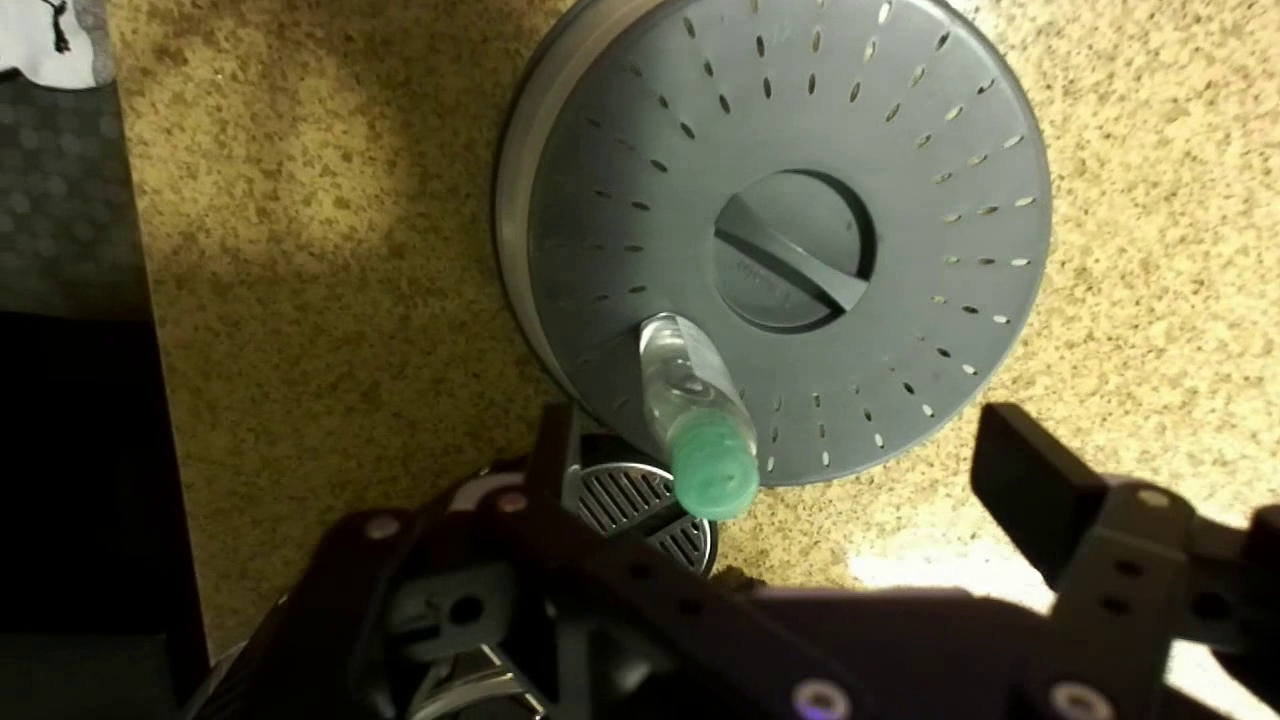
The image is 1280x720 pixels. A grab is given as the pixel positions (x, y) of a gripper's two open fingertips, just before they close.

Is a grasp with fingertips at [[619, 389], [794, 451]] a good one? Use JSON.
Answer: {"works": true}

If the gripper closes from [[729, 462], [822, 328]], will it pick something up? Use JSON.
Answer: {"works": false, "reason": "finger_hits_object"}

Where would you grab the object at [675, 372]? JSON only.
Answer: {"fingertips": [[625, 447], [785, 405]]}

